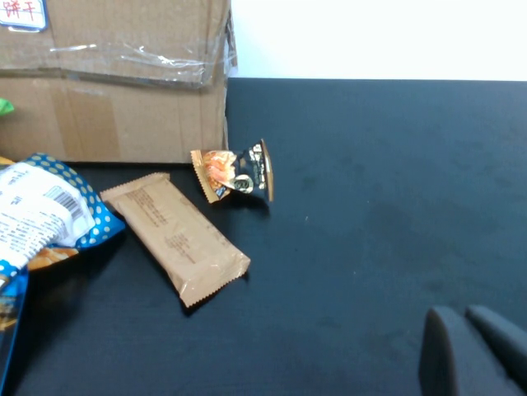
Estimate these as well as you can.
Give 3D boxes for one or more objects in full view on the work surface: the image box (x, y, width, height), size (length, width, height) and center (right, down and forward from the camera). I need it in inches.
brown snack packet: [100, 173, 150, 134]; [5.5, 2.4, 0.6]; [-3.0, 1.1, 16.6] in

